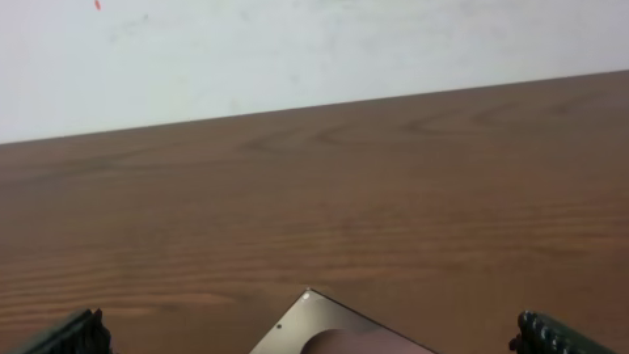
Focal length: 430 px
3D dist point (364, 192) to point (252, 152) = 16 cm
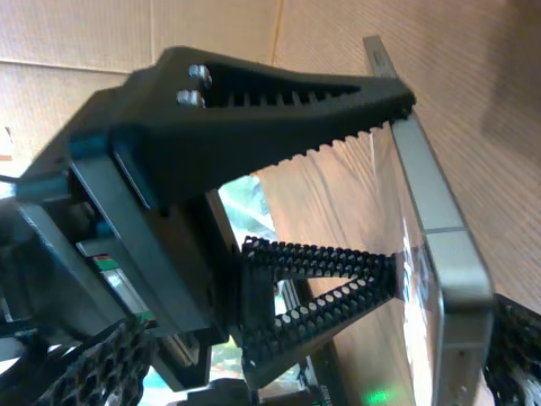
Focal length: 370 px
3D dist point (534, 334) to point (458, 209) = 3 cm
